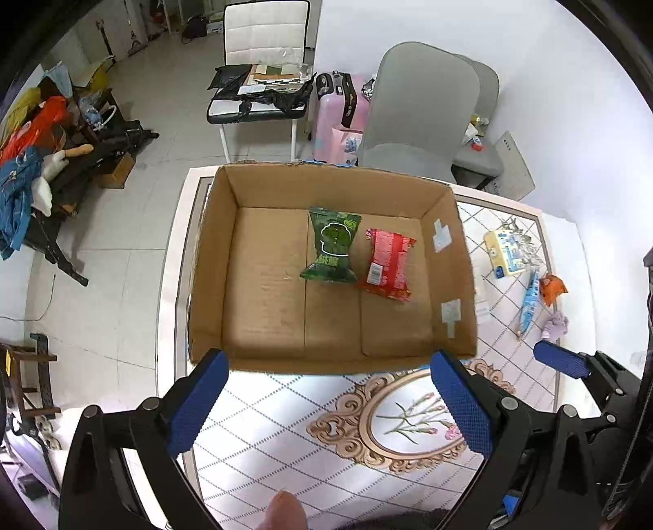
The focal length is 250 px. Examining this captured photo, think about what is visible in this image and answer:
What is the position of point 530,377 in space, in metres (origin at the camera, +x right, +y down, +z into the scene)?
(0.445, 0.220, 0.383)

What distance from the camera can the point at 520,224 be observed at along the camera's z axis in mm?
481

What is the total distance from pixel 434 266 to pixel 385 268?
9.1cm

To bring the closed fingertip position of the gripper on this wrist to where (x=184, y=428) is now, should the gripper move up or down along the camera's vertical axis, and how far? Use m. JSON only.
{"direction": "down", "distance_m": 0.018}

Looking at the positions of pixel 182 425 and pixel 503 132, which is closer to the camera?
pixel 182 425

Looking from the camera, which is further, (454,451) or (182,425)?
(454,451)

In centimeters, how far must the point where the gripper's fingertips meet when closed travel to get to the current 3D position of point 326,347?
22.6

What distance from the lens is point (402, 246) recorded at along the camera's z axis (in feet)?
1.204

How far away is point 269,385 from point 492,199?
1.992ft

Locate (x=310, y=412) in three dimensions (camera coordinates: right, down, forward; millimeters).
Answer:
(-26, 197, 329)

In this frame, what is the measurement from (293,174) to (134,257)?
1.210 m

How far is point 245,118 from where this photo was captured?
2.792 feet

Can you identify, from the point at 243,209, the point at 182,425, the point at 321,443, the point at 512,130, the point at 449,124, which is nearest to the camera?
the point at 182,425

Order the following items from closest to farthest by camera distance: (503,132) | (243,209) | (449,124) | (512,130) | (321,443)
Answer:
1. (321,443)
2. (243,209)
3. (449,124)
4. (512,130)
5. (503,132)

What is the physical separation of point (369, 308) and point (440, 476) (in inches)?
13.91

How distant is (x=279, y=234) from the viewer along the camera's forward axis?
0.383 m

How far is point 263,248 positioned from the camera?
0.374m

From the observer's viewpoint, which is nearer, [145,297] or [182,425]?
[182,425]

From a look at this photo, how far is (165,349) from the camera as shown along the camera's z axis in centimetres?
32.2

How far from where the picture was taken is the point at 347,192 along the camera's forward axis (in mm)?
359

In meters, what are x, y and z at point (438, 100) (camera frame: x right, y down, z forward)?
(0.378, -0.608, 0.640)

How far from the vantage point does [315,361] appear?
0.324 m

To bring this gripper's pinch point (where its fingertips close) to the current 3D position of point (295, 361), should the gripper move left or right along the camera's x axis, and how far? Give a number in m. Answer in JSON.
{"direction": "left", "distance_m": 0.043}

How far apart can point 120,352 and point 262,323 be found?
115.5 cm

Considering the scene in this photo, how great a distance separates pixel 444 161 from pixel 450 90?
0.322 meters

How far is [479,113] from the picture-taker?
3.041 feet

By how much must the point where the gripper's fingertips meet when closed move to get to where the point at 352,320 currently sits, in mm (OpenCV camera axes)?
(36, 28, 233)
